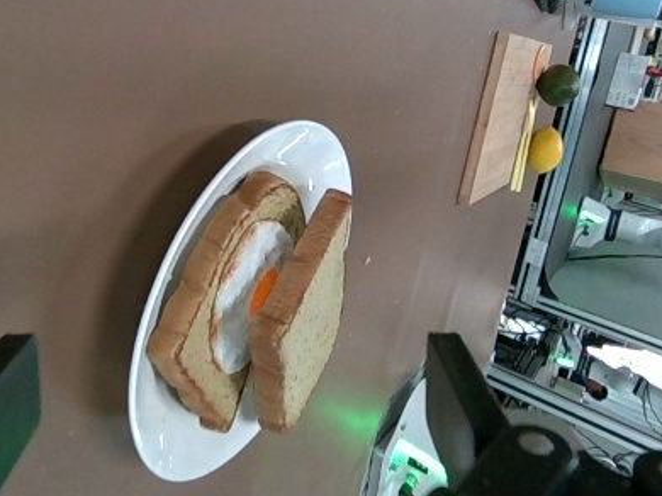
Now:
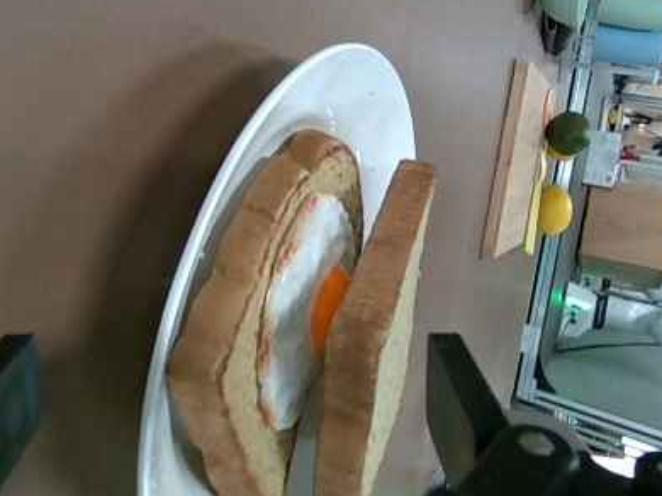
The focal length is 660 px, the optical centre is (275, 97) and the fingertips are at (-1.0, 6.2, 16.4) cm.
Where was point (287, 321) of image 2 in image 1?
[231, 311]
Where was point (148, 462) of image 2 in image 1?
[134, 401]
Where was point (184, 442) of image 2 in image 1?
[164, 383]
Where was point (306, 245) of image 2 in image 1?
[245, 261]
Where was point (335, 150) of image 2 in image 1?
[273, 189]
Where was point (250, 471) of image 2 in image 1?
[207, 400]
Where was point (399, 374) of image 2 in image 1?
[329, 330]
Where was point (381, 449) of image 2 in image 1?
[311, 381]
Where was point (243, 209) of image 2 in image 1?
[203, 239]
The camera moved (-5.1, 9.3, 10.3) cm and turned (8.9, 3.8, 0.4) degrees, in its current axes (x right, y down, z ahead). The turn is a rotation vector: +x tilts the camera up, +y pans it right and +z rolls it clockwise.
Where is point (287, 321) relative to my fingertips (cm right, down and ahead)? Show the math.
Match in image 1: (231, 311)
Lens distortion: small
With the camera's turn undone = (231, 311) rotated by (-8.9, -3.8, -0.4) degrees = (184, 434)
Disparity in y = 434 - 321 = 113 px
Pixels from centre = 434 - 97 = 337 px
Depth = (focal length * move down - pixels from centre * move ahead) / disparity = (660 * 9.3 - 337 * 10.3) / 113 = (6138 - 3471.1) / 113 = 2666.9 / 113 = 23.6 cm
Right of the camera = (x - centre x) * depth / focal length = (287 - 275) * 23.6 / 660 = 0.4 cm
Down from the camera = (y - centre y) * depth / focal length = (321 - 97) * 23.6 / 660 = 8.0 cm
Offset = (right, down, depth) - fingertips = (0.4, 8.0, 23.6) - (-1.0, 6.2, 16.4) = (1.4, 1.8, 7.2) cm
Between the fingers? no
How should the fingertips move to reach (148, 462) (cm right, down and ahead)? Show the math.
Match in image 1: (134, 401)
Lens distortion: small
With the camera's turn undone = (134, 401) rotated by (-8.9, -3.8, -0.4) degrees = (75, 544)
Disparity in y = 544 - 462 = 82 px
Pixels from centre = 544 - 97 = 447 px
Depth = (focal length * move down - pixels from centre * move ahead) / disparity = (660 * 9.3 - 447 * 10.3) / 82 = (6138 - 4604.1) / 82 = 1533.9 / 82 = 18.7 cm
Right of the camera = (x - centre x) * depth / focal length = (148 - 275) * 18.7 / 660 = -3.6 cm
Down from the camera = (y - centre y) * depth / focal length = (462 - 97) * 18.7 / 660 = 10.3 cm
Offset = (right, down, depth) - fingertips = (-3.6, 10.3, 18.7) - (-1.0, 6.2, 16.4) = (-2.6, 4.1, 2.3) cm
Between the fingers? no
